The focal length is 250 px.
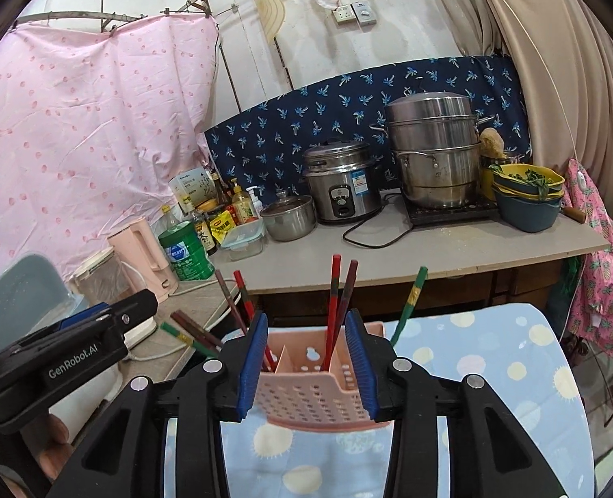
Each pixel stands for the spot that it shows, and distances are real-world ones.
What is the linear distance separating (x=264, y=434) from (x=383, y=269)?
1.365ft

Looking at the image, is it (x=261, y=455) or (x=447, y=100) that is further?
(x=447, y=100)

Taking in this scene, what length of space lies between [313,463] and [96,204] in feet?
2.810

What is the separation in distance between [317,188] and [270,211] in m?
0.176

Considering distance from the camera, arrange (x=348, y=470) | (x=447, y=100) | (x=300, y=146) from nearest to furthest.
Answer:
1. (x=348, y=470)
2. (x=447, y=100)
3. (x=300, y=146)

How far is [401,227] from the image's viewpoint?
2.348ft

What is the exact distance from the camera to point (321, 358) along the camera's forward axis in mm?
301

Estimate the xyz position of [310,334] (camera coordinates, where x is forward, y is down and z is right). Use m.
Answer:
(0.288, 0.101, 0.005)

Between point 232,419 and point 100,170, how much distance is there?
0.871 metres

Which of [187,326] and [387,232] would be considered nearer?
[187,326]

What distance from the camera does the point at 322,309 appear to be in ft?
2.332

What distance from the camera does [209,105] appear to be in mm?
1072

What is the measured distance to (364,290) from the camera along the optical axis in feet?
1.987

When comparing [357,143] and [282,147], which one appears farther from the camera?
[282,147]

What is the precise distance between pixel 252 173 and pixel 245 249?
1.737 feet

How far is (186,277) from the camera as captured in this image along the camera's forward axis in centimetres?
72.7

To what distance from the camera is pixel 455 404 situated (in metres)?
0.060

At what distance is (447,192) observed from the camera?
60.8 cm

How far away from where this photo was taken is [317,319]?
0.749 meters

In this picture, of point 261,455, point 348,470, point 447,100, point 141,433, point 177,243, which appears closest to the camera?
point 141,433

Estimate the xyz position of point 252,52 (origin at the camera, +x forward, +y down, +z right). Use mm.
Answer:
(935, -964, -263)

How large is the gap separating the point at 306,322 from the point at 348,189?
1.429 ft

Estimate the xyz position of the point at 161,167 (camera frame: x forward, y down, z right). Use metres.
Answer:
(0.893, -0.346, -0.607)
